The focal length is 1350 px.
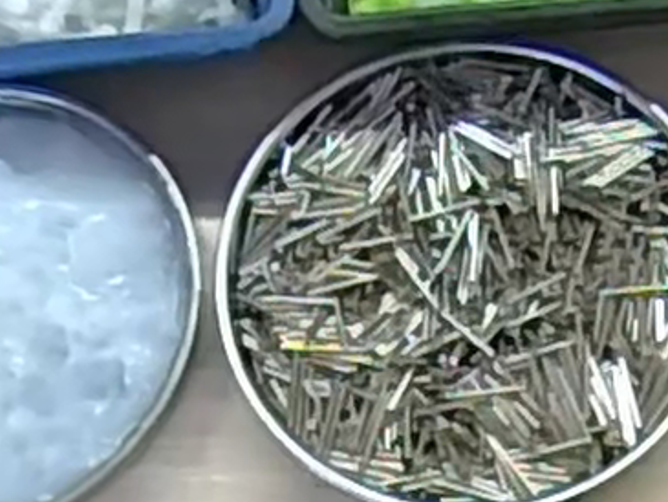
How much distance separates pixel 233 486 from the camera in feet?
1.23

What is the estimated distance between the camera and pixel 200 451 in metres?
0.38

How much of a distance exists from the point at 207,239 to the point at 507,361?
0.09m

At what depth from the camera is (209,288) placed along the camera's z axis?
1.227 feet

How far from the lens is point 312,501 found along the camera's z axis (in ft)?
1.23

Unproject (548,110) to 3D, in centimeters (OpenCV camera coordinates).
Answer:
(6.1, -4.0, 38.0)

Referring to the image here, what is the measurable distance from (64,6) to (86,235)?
6.3 centimetres

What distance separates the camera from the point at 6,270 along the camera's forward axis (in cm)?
38.5

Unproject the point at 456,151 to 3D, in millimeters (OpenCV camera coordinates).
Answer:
(35, -28, 381)

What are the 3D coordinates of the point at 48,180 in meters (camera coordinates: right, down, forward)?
(-0.080, -0.020, 0.393)

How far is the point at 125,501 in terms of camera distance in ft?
1.24

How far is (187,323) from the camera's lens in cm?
37.4

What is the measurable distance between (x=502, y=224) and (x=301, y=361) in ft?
0.22

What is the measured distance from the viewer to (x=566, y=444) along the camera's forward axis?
35.1 centimetres

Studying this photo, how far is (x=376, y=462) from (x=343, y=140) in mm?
93

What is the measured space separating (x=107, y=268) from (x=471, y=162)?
106 mm

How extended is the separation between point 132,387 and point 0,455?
3.9 cm

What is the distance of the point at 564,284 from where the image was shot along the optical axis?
1.193 feet
